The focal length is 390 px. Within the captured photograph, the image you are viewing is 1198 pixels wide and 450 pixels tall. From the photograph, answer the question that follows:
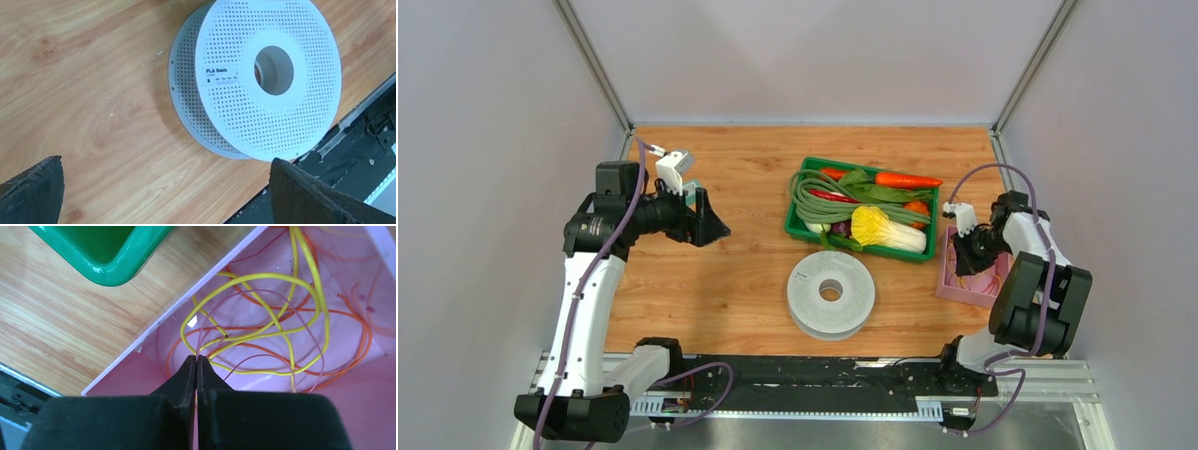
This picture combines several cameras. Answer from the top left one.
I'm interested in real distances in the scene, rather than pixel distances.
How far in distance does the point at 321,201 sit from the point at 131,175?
1.087 ft

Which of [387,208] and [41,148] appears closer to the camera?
[41,148]

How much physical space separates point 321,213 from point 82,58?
1.122 feet

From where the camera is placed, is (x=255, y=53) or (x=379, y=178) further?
(x=379, y=178)

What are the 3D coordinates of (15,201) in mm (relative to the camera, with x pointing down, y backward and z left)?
(24, -98, 48)

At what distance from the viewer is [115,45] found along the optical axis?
0.41 m

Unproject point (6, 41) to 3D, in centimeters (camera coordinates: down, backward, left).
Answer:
(-6.8, -36.2, 18.5)

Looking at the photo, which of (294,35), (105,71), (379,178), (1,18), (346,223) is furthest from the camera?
(379,178)

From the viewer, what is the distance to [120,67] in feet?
1.36

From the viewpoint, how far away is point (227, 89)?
1.316 feet

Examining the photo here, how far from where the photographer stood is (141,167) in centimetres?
42.1

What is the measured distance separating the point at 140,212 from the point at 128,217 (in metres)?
0.01

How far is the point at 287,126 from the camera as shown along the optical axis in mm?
436

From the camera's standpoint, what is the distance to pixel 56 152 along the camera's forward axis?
0.38 meters

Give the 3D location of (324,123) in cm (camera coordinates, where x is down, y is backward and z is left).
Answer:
(1.4, -46.1, -14.6)

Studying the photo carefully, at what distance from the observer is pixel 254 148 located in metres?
0.41

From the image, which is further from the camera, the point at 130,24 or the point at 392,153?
the point at 392,153

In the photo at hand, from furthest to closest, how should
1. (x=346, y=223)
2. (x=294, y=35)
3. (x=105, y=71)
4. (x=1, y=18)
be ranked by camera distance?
(x=294, y=35)
(x=105, y=71)
(x=1, y=18)
(x=346, y=223)

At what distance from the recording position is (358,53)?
597 millimetres

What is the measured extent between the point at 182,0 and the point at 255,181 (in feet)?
0.78

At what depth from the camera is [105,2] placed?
1.353 ft

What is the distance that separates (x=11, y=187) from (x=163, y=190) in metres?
0.33

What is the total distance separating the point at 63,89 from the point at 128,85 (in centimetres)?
6.9
